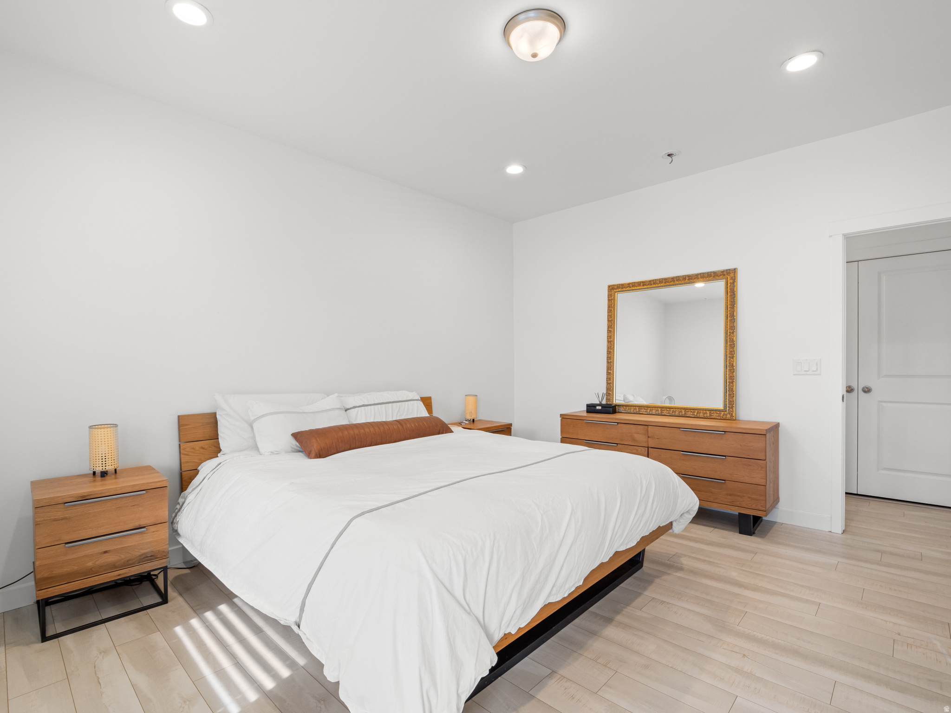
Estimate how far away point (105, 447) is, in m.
2.285
